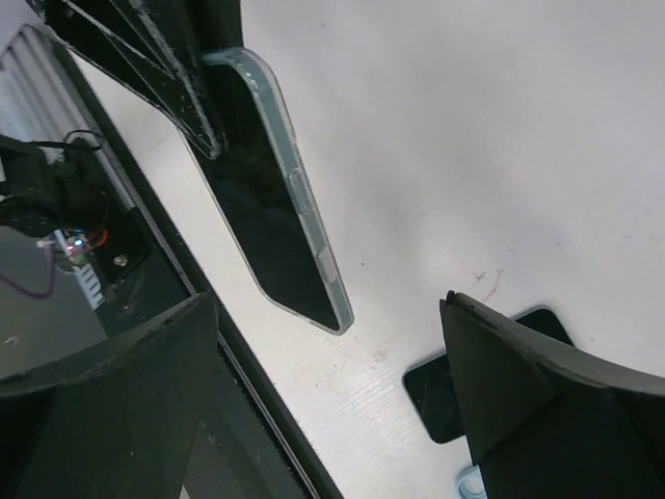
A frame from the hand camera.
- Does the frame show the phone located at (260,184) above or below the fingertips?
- Above
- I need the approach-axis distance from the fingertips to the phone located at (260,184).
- 56 mm
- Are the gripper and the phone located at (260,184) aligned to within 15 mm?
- No
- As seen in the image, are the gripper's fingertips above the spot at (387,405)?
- Yes
